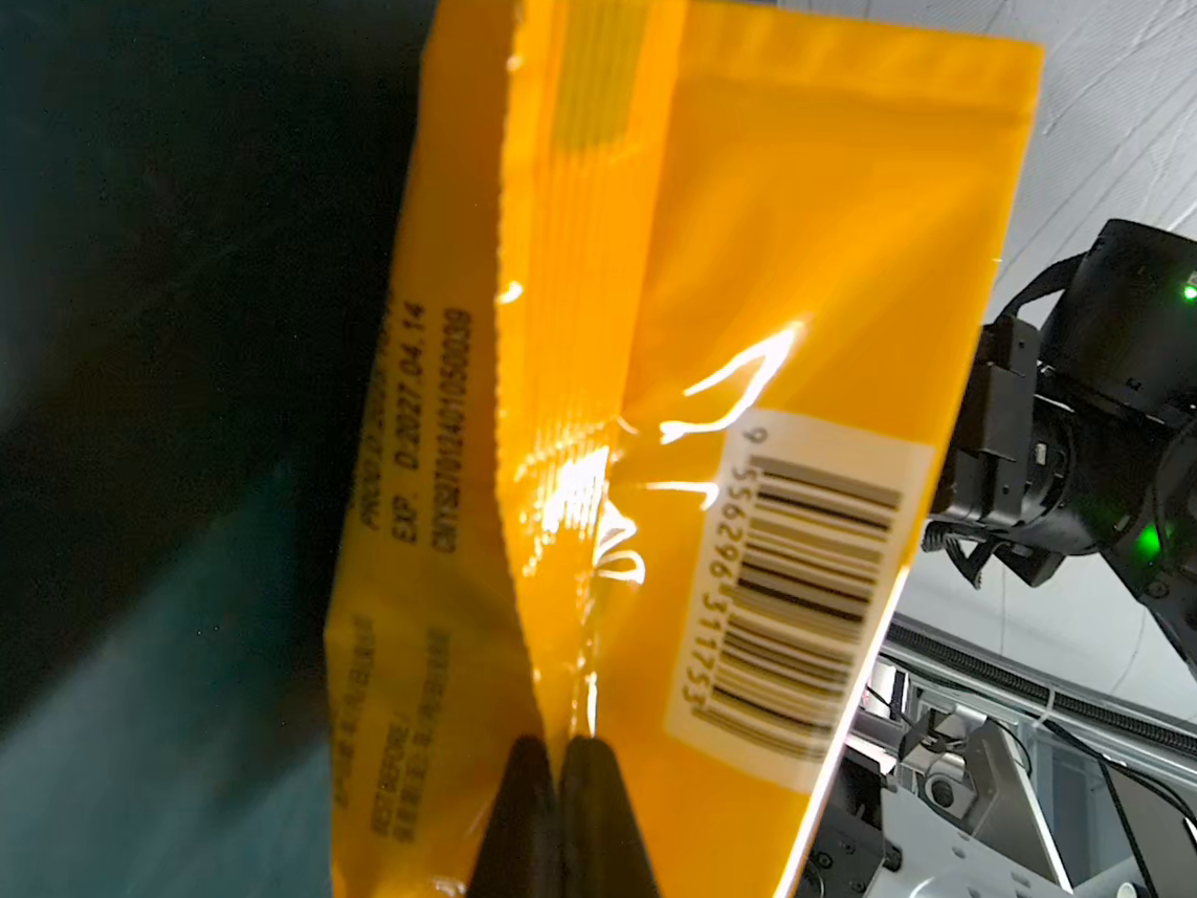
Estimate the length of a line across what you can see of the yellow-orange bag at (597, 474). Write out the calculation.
Actual size ~ 6.5 cm
Opposite edges: (365, 424), (910, 542)
Apparent size = sqrt((910 - 365)**2 + (542 - 424)**2) = 558 px
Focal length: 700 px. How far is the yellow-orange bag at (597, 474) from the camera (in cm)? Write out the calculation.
Depth = focal length * actual size / apparent size = 700 * 6.5 / 558 = 8.2 cm
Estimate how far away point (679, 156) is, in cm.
7.8
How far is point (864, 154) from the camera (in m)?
0.075
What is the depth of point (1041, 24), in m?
0.358
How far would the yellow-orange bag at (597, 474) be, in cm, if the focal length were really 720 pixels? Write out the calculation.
Depth = focal length * actual size / apparent size = 720 * 6.5 / 558 = 8.4 cm
